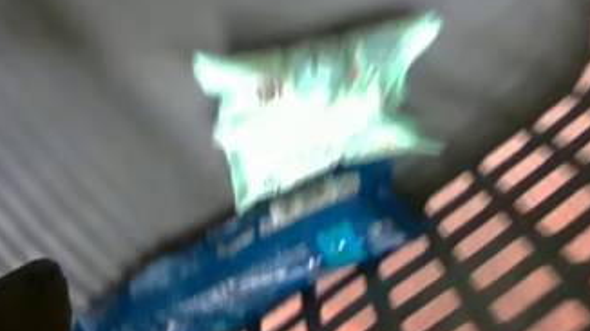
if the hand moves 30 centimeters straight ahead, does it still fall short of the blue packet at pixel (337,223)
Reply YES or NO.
NO.
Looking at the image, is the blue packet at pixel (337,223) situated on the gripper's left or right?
left
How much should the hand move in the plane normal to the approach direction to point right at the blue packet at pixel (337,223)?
Left: 1.5 centimeters, then down: 11.8 centimeters.
